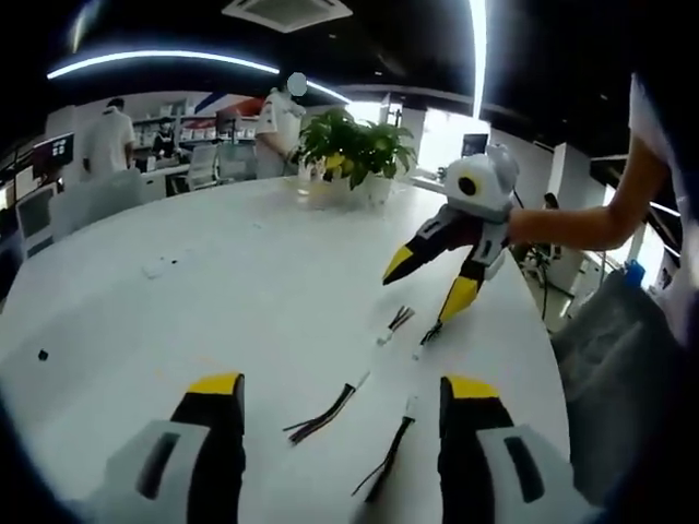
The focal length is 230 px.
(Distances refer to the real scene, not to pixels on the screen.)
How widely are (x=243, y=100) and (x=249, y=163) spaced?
154.35 inches

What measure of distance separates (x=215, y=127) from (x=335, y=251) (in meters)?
4.29

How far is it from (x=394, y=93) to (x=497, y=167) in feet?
19.42

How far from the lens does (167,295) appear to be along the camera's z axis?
0.743 feet

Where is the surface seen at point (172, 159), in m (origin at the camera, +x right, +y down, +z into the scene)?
(-3.096, -1.926, 2.783)

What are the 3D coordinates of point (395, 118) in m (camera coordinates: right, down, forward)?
(0.448, -1.454, 1.831)

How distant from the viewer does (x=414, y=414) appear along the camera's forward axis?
15.5cm

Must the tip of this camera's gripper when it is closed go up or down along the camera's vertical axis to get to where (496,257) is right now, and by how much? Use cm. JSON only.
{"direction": "up", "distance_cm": 6.4}

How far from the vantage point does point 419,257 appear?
250 mm

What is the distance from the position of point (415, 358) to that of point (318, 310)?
0.392 feet

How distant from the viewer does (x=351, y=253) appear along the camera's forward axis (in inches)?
15.94

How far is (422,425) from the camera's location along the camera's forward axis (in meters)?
0.14

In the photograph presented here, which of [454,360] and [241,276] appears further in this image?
[241,276]

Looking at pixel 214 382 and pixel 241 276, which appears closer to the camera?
pixel 214 382

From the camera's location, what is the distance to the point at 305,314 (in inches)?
9.79

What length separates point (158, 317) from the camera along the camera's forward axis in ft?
0.63

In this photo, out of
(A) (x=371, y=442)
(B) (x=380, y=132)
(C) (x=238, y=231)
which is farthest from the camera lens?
(B) (x=380, y=132)

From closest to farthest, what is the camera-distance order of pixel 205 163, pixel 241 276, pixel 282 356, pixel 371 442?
pixel 371 442 → pixel 282 356 → pixel 241 276 → pixel 205 163

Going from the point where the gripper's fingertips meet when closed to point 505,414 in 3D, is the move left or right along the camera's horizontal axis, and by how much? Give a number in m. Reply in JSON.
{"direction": "right", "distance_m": 0.063}

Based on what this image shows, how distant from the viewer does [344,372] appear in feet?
0.61

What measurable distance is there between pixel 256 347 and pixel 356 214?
20.37 inches

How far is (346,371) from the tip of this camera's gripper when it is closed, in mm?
76

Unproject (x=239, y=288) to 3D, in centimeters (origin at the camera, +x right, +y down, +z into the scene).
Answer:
(-13.9, 2.4, 26.9)

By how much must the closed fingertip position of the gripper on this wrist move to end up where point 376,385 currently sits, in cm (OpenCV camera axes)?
(2.6, 4.8, 5.4)

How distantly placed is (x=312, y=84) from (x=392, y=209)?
5.44 meters

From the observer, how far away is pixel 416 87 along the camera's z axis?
12.111 feet
